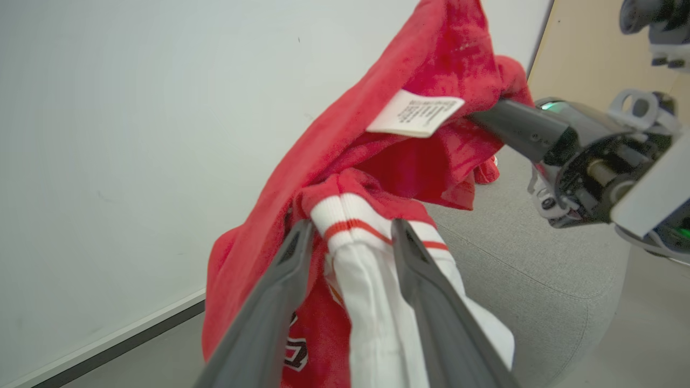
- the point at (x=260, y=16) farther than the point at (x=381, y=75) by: 34.9 cm.
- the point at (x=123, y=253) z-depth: 49.0 cm.
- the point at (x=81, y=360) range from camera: 50.7 cm.
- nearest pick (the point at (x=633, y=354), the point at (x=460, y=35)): The point at (x=460, y=35).
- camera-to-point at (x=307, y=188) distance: 11.2 cm.
